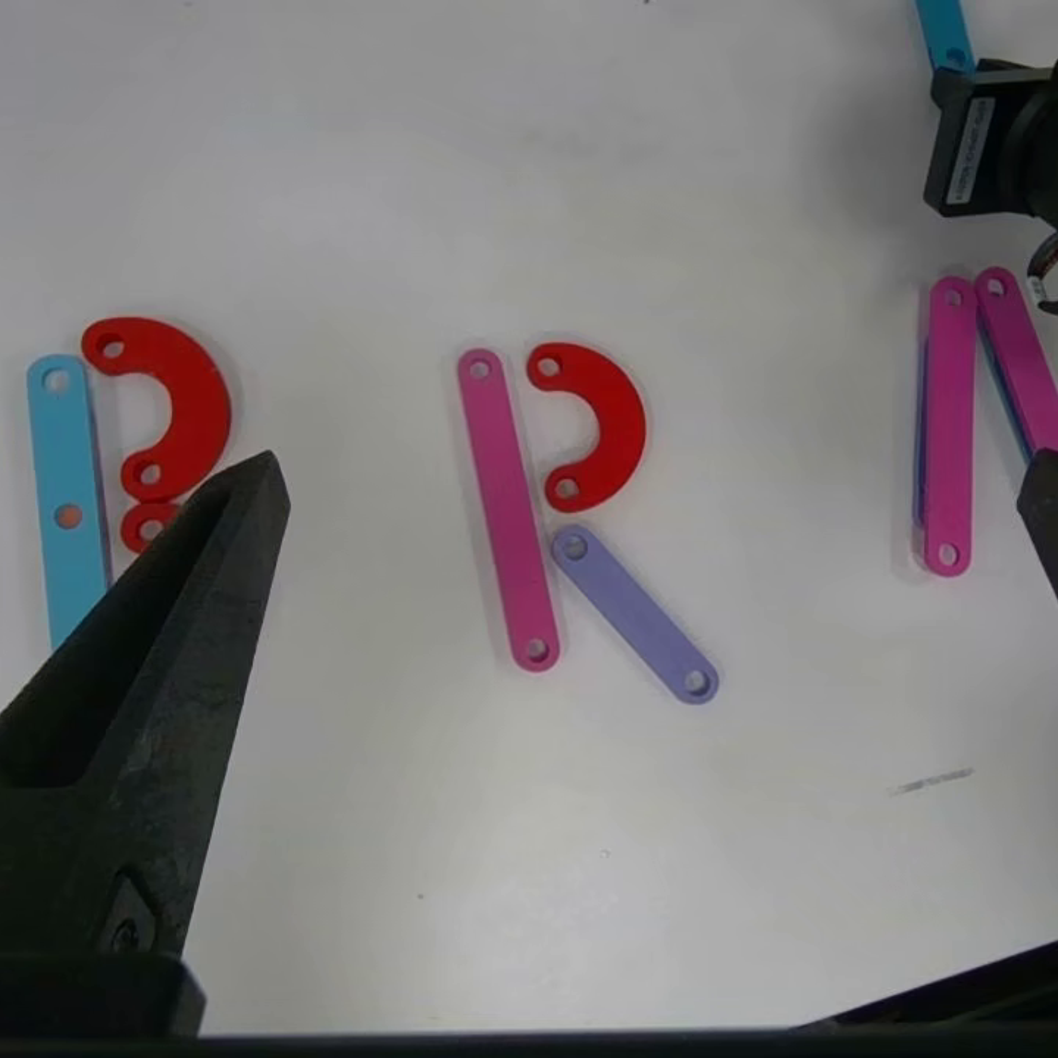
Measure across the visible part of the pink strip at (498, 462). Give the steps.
Actual size ≈ 13.0 cm
Opposite edges: (476, 348), (541, 671)
Size in pixels = sqrt((541 - 476)^2 + (671 - 348)^2) = 329 px
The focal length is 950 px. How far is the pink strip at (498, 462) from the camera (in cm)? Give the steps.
Depth = focal length * actual size / size in pixels = 950 * 13.0 / 329 = 37.5 cm
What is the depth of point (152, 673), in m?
0.089
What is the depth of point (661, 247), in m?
0.404
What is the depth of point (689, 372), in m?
0.397
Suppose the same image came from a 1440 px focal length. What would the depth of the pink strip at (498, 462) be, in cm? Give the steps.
Depth = focal length * actual size / size in pixels = 1440 * 13.0 / 329 = 56.9 cm
